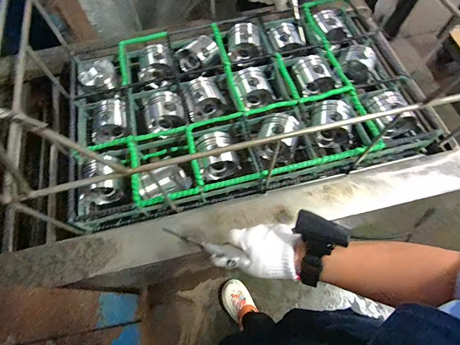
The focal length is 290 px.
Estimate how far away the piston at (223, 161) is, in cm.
66.6
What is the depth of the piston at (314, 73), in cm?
75.5
